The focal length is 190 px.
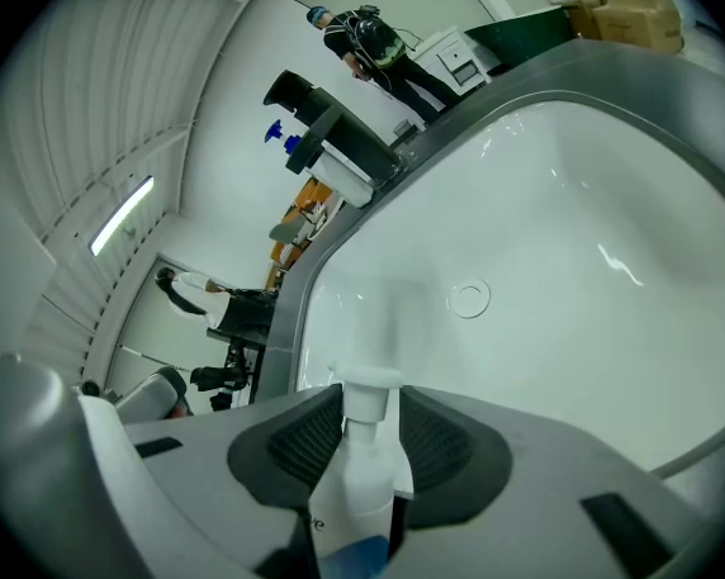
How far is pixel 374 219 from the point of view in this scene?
27.1cm

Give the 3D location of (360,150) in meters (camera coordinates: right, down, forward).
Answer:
(-0.004, -0.179, 0.216)

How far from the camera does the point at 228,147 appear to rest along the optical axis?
2.171 metres

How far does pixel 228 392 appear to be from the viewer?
2418 millimetres

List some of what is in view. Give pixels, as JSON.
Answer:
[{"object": "basin", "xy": [569, 256]}, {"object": "bottle", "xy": [351, 490]}]

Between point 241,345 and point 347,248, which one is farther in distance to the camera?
point 241,345

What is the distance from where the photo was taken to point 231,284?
3558mm

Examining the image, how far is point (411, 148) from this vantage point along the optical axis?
0.238 meters

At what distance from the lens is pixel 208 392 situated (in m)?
2.199

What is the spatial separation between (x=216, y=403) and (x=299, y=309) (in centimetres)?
317.2

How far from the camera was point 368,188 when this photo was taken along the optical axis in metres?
0.263

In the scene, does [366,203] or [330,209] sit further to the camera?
[330,209]

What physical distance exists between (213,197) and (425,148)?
4.012 m

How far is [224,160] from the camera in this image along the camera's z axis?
2312mm

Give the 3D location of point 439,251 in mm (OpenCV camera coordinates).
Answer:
(79, -40, 188)

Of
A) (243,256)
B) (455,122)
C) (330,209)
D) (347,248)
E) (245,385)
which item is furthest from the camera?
(243,256)

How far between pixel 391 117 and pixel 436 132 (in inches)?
109.08

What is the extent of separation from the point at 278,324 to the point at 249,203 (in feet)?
11.436
